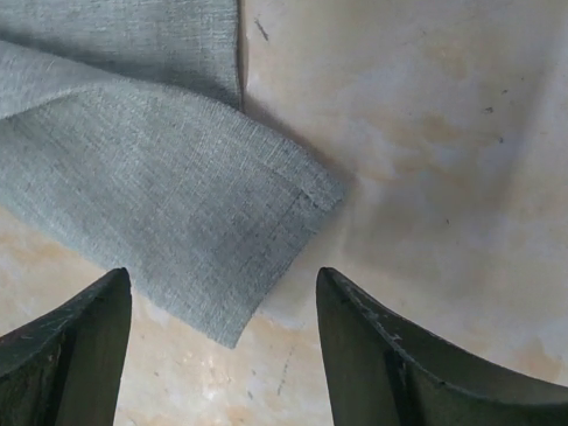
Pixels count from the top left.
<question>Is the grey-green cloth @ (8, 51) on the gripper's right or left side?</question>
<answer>Pretty sure it's left.</answer>
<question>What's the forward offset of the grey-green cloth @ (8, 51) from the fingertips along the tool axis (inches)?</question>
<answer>Still 3 in.</answer>
